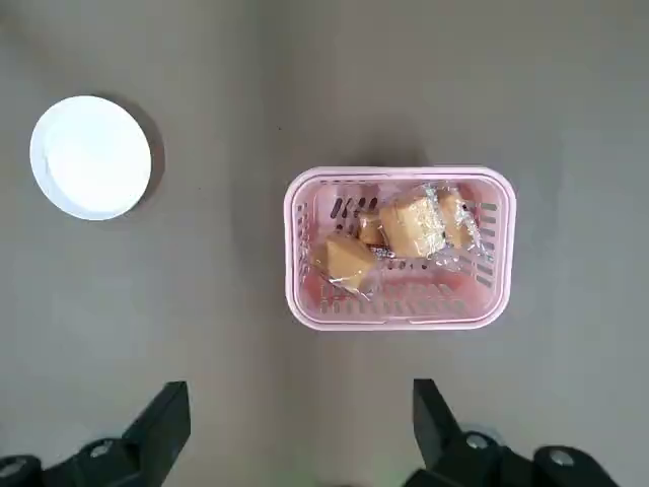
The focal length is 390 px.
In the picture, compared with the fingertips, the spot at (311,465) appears lower.
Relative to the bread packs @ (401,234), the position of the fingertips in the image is lower.
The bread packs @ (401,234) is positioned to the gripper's right.
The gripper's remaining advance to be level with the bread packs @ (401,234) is 37.2 cm.
